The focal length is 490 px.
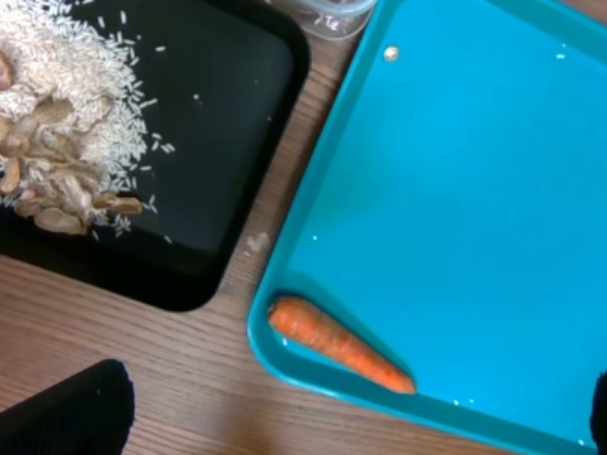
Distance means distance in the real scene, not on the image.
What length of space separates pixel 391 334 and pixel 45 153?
0.837ft

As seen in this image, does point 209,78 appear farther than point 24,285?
No

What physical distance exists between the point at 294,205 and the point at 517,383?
8.94 inches

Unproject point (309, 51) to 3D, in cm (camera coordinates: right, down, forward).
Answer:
(0.4, -10.6, 29.2)

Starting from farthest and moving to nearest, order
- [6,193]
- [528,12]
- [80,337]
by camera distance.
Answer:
[80,337]
[6,193]
[528,12]

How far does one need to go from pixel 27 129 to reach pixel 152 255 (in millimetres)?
104

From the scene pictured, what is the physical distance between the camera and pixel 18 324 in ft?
1.152

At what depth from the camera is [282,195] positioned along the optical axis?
32.7 cm

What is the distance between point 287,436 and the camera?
379 millimetres

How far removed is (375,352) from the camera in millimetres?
343

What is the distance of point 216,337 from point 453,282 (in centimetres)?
17.3

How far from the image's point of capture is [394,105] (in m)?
0.309

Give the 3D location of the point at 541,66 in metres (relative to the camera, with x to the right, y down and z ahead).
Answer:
(0.157, -0.107, 0.302)

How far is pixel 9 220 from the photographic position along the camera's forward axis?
1.075 feet

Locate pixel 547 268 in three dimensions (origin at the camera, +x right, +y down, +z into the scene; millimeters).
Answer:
(180, 31, 341)

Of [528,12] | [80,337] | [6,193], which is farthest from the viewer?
[80,337]

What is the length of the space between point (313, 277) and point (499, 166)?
0.490 ft

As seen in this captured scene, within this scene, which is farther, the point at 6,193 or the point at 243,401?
the point at 243,401

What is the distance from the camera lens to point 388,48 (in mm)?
298

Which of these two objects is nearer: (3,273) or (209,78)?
(209,78)

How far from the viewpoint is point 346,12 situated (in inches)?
11.27

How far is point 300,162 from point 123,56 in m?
0.122

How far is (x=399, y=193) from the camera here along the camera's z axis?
0.325 m
